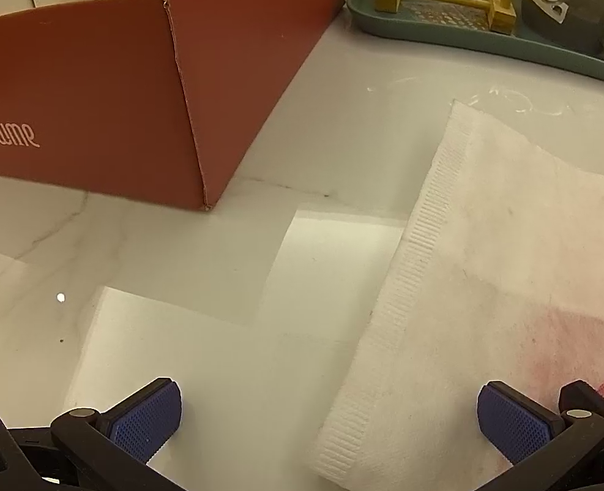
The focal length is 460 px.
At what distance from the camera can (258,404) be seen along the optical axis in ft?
0.519

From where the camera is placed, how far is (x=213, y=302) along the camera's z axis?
7.30 inches

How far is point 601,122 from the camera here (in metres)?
0.265

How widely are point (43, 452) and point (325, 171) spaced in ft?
0.601

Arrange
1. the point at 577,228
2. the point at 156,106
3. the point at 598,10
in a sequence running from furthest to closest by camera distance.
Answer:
the point at 598,10
the point at 577,228
the point at 156,106

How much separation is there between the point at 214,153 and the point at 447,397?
14.0cm

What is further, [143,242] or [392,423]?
[143,242]

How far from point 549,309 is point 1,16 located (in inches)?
10.46

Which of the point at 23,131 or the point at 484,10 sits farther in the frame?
the point at 484,10

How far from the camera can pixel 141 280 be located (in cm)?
19.4

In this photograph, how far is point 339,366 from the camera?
0.167 metres

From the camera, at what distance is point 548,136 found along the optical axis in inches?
9.90

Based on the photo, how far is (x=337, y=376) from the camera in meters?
0.164

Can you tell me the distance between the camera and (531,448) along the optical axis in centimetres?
10.0

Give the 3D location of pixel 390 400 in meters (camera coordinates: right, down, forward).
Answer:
(0.031, 0.054, 0.152)

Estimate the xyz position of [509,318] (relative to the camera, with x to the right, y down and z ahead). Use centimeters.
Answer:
(8.4, 2.9, 17.0)

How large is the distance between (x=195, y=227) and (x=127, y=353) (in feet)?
0.222

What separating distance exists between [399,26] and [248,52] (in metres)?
0.161

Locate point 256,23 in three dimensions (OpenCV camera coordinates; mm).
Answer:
(-23, -107, 203)

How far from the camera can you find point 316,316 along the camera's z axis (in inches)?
7.09

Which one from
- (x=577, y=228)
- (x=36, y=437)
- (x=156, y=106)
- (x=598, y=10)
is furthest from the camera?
(x=598, y=10)

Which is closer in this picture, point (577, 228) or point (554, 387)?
point (554, 387)

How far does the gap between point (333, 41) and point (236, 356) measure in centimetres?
25.0
